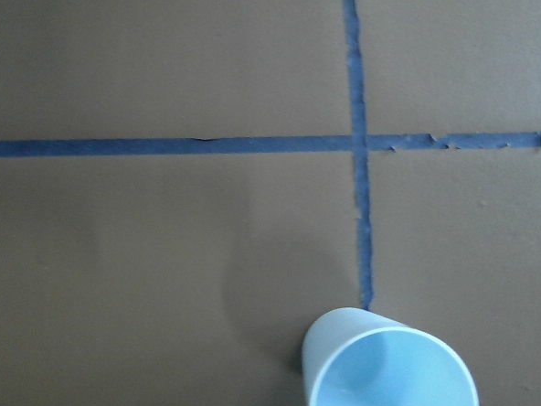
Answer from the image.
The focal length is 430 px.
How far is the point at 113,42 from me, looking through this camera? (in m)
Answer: 0.260 meters
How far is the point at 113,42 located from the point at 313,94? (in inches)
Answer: 5.0 inches
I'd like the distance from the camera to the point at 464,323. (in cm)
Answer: 27.9 centimeters
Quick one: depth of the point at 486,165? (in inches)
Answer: 11.0 inches
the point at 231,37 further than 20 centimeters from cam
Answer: yes
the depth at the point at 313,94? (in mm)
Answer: 271 millimeters
